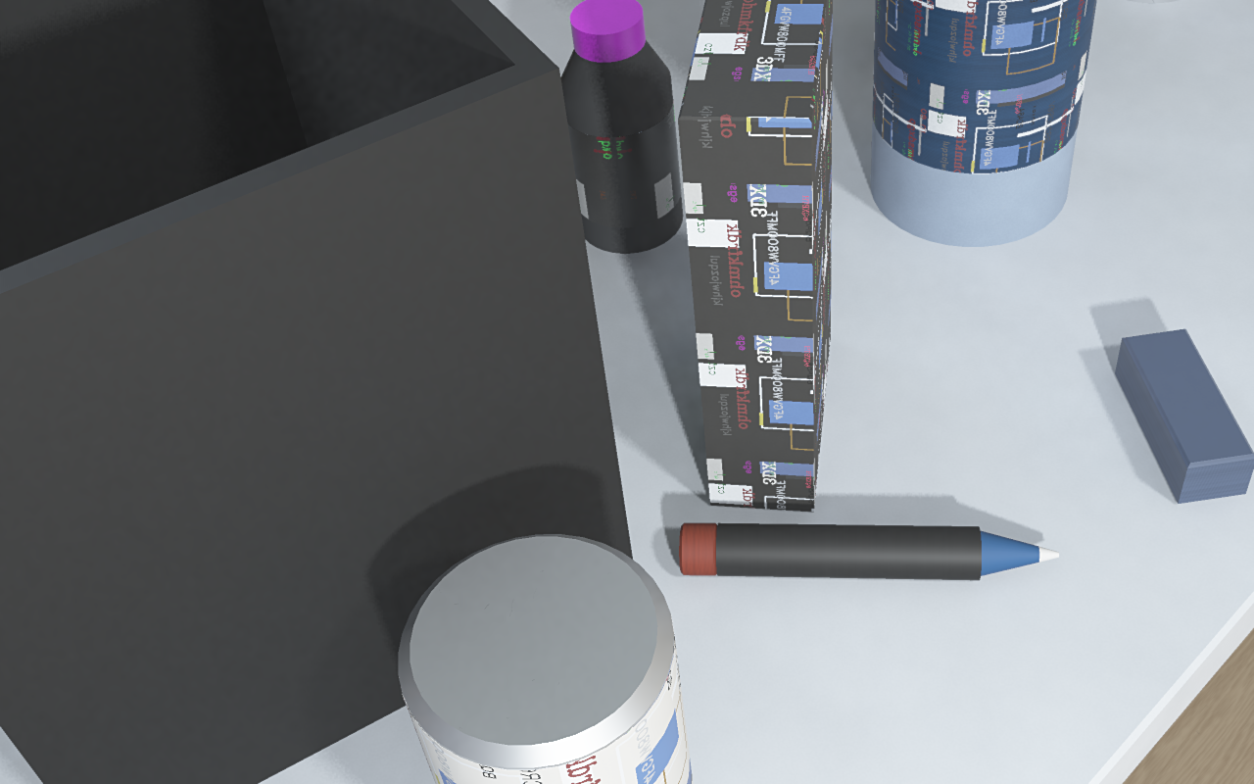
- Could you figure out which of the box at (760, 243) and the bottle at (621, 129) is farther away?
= bottle
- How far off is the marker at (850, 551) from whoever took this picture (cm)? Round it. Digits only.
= 52
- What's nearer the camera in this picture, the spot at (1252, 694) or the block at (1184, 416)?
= block at (1184, 416)
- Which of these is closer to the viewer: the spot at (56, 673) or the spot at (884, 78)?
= spot at (56, 673)
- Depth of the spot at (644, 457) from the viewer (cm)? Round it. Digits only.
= 58
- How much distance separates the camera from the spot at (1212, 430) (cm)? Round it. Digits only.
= 53
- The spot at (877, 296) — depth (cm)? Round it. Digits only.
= 63
